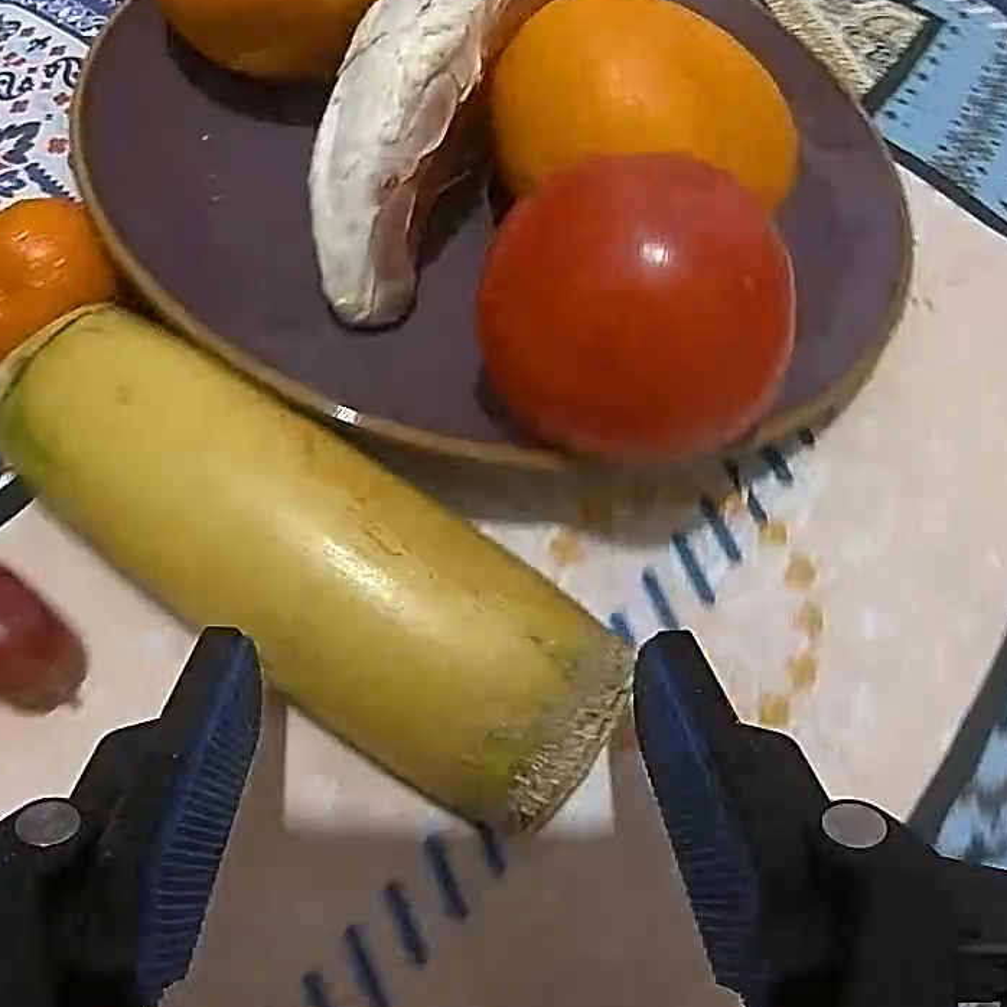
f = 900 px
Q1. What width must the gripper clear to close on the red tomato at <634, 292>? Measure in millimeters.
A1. 47 mm

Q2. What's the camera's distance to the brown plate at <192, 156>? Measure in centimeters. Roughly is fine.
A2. 18 cm

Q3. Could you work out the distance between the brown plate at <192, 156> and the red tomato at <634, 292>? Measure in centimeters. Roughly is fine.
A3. 11 cm

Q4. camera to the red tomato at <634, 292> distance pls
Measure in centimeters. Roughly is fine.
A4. 12 cm

